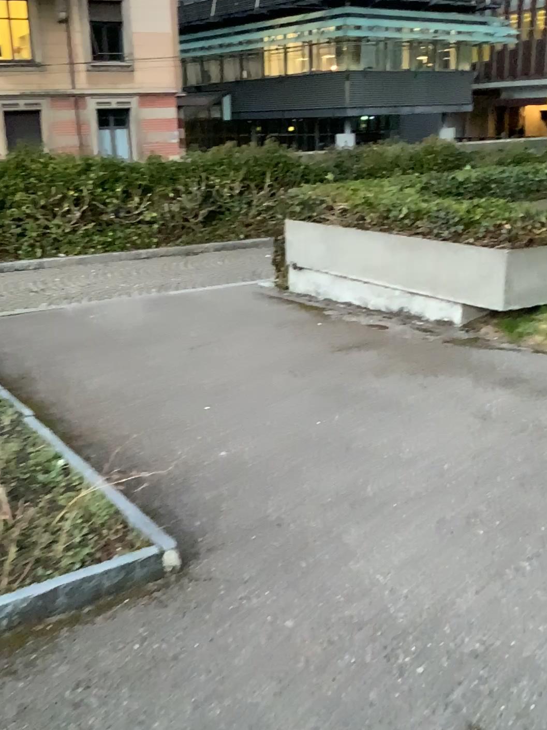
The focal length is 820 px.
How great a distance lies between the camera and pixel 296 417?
4.16 meters

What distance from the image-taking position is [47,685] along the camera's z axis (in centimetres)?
217

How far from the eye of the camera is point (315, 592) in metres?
2.57

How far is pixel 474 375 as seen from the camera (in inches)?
184

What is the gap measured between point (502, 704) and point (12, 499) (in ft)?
6.49

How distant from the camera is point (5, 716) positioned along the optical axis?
2064mm

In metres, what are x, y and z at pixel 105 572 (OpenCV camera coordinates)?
(-0.52, 0.65, 2.56)

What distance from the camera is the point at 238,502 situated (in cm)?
324

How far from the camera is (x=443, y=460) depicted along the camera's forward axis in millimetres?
3539

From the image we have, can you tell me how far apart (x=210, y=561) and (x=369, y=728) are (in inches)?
37.2

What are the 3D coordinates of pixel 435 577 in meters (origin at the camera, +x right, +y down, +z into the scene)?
(0.52, 0.68, 2.63)

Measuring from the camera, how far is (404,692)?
2104mm

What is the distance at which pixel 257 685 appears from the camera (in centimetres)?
215

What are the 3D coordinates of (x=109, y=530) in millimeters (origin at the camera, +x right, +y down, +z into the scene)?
(-587, 594, 2941)

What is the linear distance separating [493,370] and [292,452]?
1578 millimetres
